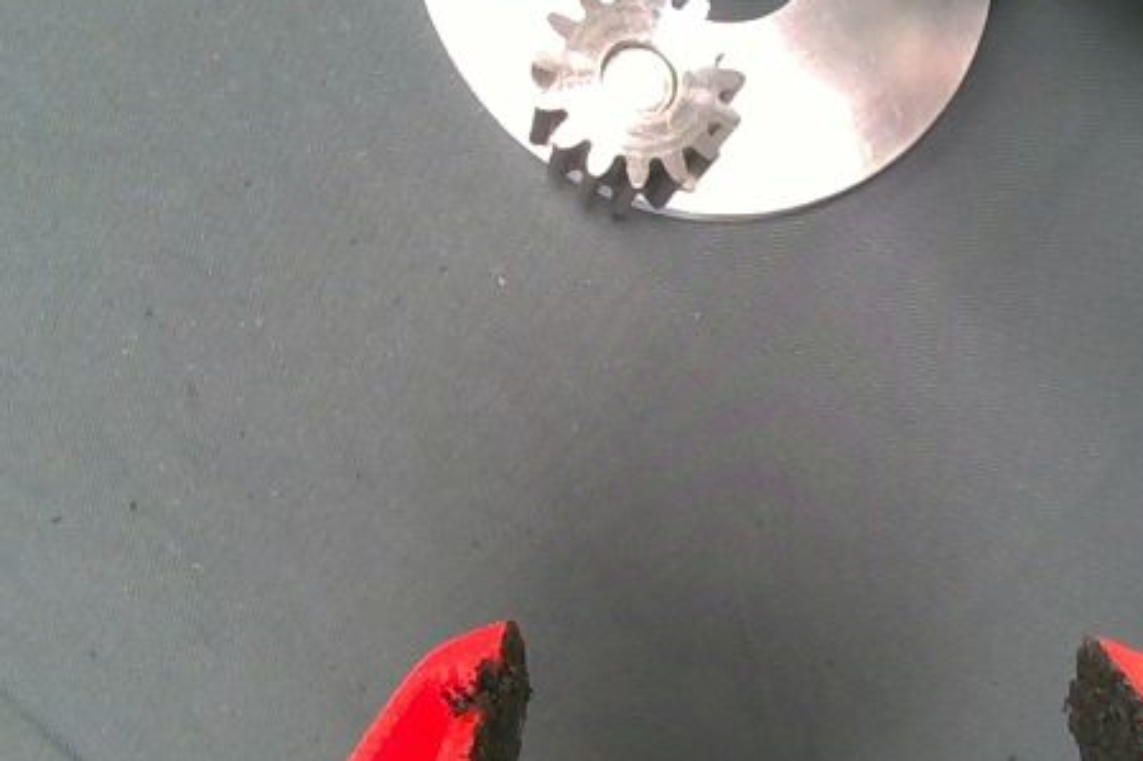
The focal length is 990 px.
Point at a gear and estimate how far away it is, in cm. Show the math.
Position in the image: (632, 118)
Endpoints: (540, 91), (736, 91)
Apparent size = 736 - 540 = 196 px
Real size ≈ 4.0 cm
Depth = focal length * real size / apparent size = 990 * 4.0 / 196 = 20.2 cm
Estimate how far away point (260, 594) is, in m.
0.206
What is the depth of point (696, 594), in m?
0.226
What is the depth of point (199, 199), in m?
0.204
